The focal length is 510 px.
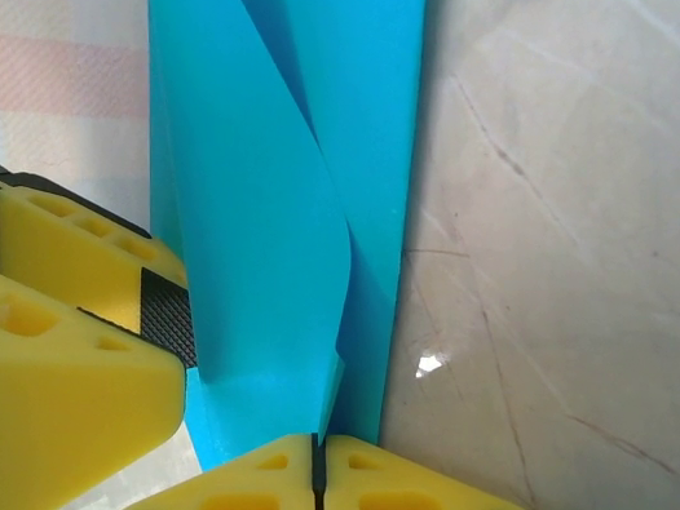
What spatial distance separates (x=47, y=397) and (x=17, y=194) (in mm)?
68

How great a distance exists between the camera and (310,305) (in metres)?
0.09

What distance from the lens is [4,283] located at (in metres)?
0.08

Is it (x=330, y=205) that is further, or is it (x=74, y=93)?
(x=74, y=93)

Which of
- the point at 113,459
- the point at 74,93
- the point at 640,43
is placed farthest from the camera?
the point at 74,93

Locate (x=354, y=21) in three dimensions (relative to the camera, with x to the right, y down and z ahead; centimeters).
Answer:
(0.2, -3.4, 7.5)

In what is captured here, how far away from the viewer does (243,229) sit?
98 millimetres

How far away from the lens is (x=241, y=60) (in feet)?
0.30

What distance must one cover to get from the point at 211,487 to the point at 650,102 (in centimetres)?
7.1

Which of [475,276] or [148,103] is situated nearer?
[475,276]

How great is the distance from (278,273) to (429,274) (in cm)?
3.0

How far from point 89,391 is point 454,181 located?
64 mm

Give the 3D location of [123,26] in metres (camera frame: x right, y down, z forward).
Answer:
(-0.061, -0.065, 0.142)

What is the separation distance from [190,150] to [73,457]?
62mm

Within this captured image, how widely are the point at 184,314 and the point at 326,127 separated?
6.3 centimetres

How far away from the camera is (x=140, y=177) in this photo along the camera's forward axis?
0.15 meters

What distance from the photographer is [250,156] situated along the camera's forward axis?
3.69 inches

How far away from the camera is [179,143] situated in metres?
0.11

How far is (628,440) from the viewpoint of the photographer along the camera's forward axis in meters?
0.06

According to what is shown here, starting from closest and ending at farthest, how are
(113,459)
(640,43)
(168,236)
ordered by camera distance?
(640,43) < (113,459) < (168,236)

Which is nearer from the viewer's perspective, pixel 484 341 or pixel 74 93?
pixel 484 341

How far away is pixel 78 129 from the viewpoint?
182 mm

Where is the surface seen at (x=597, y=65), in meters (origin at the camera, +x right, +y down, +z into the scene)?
(0.028, -0.020, 0.057)
